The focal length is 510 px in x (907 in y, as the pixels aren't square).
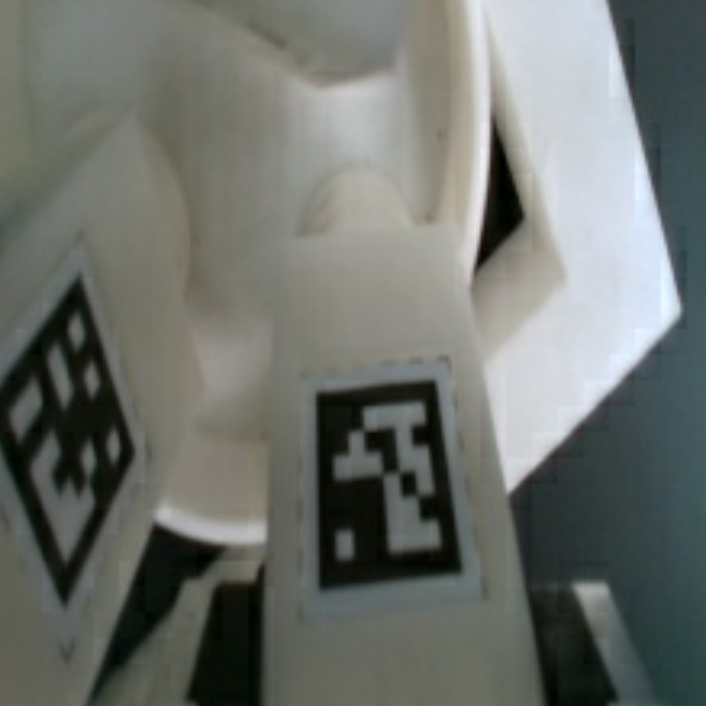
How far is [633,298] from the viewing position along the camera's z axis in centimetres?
11.1

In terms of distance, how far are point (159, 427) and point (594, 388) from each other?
0.094 meters

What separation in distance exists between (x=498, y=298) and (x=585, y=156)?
0.088ft

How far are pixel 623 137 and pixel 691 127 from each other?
0.045m

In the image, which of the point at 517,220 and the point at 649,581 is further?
the point at 649,581

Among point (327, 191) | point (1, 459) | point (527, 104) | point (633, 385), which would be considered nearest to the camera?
point (1, 459)

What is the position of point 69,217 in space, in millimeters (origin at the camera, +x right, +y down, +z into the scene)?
(-49, -13, 89)

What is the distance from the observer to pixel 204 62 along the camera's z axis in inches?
4.75

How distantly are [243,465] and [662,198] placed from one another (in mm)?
119

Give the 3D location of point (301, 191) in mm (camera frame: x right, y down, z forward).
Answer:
(-13, -23, 127)

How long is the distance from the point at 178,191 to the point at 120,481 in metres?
0.050

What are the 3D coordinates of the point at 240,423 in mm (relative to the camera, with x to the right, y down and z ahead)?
(-31, 11, 138)

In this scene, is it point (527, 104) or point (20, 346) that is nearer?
point (20, 346)

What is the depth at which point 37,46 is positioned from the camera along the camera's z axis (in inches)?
4.78

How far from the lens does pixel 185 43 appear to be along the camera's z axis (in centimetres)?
12.0

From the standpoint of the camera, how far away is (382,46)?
4.68 inches

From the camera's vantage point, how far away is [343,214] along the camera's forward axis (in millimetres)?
117

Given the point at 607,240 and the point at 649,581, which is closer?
the point at 607,240

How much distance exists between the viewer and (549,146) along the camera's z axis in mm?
103

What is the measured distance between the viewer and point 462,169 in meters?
0.113

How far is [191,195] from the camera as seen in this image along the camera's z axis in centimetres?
12.7

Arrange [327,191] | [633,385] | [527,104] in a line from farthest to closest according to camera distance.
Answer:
[633,385]
[327,191]
[527,104]

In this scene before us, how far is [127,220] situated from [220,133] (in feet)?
0.098
